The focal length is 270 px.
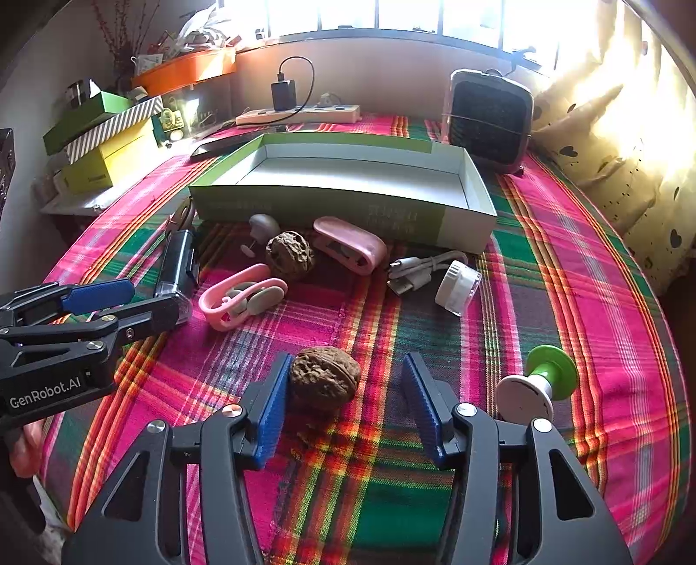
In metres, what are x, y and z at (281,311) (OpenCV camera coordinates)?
(-0.037, 0.011, 0.150)

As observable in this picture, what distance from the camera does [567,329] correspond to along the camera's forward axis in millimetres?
136

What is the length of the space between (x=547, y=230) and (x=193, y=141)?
663mm

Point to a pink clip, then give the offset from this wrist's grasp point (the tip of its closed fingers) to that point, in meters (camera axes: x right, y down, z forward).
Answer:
(348, 243), offset (0.000, -0.065, 0.025)

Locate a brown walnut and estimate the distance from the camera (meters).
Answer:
[323,376], 0.103 meters

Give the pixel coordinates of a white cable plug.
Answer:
[415, 280]

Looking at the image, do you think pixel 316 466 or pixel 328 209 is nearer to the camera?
pixel 316 466

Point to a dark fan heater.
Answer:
(490,122)

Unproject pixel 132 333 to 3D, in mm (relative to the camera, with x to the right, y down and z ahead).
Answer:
(-98, 19, 94)

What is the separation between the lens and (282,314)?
14.9 centimetres

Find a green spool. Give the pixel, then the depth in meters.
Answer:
(539,387), 0.082 meters

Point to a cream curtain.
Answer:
(617, 143)

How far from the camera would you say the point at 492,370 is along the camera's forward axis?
0.12 metres

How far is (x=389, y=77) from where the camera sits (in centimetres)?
45.2

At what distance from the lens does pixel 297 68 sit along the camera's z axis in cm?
47.7

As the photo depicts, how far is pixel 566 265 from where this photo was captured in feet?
0.58

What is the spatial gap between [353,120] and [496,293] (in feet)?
1.39

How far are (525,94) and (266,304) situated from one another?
14.19 inches

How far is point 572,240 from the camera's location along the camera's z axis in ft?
0.66

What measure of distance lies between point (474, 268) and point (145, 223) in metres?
0.32

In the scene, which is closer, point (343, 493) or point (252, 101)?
point (343, 493)

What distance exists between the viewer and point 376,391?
0.12m

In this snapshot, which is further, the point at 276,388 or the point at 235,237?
the point at 235,237
